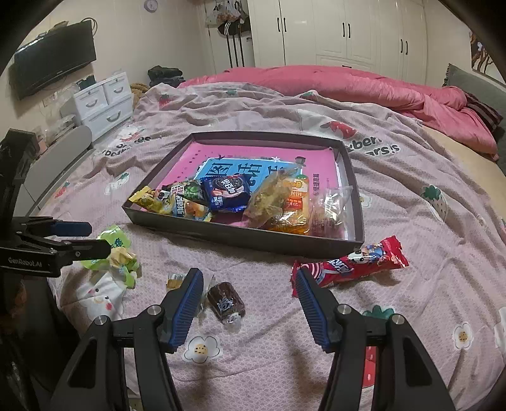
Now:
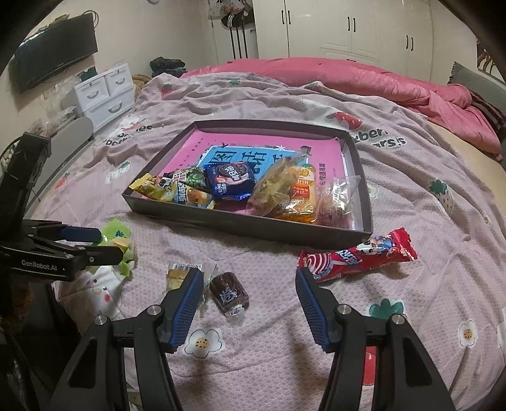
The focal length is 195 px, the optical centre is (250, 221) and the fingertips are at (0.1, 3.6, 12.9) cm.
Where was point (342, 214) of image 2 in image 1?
[334, 225]
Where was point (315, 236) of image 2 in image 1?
[308, 247]
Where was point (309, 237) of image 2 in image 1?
[302, 248]
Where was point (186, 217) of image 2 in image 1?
[184, 229]
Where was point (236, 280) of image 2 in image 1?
[233, 290]
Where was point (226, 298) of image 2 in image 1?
[223, 307]
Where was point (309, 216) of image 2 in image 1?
[302, 227]
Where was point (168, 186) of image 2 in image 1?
[166, 199]
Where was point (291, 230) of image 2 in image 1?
[285, 241]
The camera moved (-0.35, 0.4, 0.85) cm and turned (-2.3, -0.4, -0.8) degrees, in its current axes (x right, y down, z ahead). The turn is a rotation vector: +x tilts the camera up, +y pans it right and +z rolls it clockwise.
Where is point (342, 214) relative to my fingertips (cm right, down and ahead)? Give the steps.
In image 1: (334, 225)
Lens distortion: small
Without the rotation = (334, 225) rotated by (2.3, 0.4, 0.8) degrees = (336, 218)
Shift in x = 336 - 342 = -6 px, too small to triangulate
Depth ≈ 17.6 cm
Right of the camera ≈ 9.0 cm
Down from the camera ≈ -0.7 cm
Offset = (right, down, depth) - fingertips = (9.0, -0.7, 17.6) - (0.1, 3.6, 12.9) = (8.9, -4.3, 4.7) cm
Would closing now pinch that exact spot? no
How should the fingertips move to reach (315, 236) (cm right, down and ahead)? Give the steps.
In image 1: (308, 247)
Lens distortion: small
Without the rotation = (308, 247) rotated by (2.3, 0.4, 0.8) degrees = (309, 240)
Shift in x = 309 - 315 = -6 px, too small to triangulate
Depth ≈ 17.4 cm
Right of the camera ≈ 6.1 cm
Down from the camera ≈ 1.5 cm
Offset = (right, down, depth) - fingertips = (6.1, 1.5, 17.4) - (0.1, 3.6, 12.9) = (6.0, -2.1, 4.5) cm
Would closing now pinch that exact spot? no
